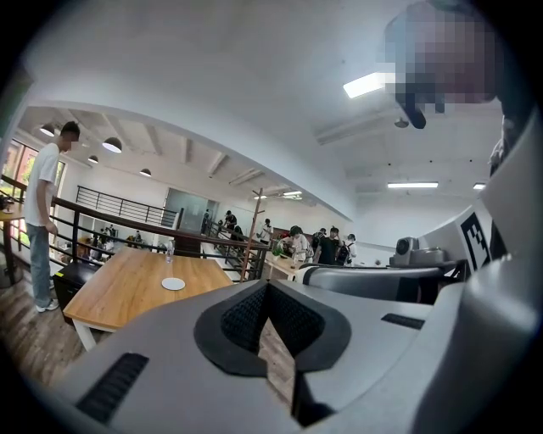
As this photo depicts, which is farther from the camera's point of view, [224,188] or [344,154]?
[224,188]

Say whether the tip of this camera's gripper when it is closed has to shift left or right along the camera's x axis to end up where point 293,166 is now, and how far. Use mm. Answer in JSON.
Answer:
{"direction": "right", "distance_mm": 395}

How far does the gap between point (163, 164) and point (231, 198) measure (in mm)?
3785

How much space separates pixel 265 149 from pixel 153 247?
1.902 m

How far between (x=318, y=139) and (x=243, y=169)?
3.572m

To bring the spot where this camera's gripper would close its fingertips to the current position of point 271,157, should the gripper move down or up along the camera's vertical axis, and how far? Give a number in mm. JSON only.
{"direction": "up", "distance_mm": 964}

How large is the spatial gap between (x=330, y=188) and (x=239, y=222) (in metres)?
4.623

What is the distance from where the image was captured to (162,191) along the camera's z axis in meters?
5.006

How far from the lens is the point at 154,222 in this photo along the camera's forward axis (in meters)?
4.944

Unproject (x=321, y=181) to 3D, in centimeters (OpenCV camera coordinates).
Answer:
(110.4, -77.5, 257.4)

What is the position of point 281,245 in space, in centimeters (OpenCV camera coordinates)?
(19.4, 45.5, 207.9)

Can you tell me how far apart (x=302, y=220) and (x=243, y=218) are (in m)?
2.908

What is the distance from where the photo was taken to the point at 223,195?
21.931 ft

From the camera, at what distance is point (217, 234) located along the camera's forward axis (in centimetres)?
429.2

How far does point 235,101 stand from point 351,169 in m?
3.267

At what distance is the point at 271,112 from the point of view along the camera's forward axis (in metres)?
1.773

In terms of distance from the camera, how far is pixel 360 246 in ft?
11.939

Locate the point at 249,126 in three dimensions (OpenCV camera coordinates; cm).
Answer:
(-28.9, -129.5, 157.7)

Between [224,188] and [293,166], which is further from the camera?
[224,188]

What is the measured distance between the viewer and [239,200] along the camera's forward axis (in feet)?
21.516

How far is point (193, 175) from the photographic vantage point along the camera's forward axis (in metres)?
5.761

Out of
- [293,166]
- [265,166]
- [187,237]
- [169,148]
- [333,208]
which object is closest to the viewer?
[187,237]

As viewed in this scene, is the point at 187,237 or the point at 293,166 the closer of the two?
the point at 187,237

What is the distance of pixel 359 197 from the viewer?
392.7cm

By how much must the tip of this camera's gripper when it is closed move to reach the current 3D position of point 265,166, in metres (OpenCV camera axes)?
(-0.058, -0.788, 1.640)

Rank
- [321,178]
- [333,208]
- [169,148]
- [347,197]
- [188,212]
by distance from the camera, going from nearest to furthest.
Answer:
1. [321,178]
2. [333,208]
3. [347,197]
4. [169,148]
5. [188,212]

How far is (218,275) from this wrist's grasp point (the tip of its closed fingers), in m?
1.123
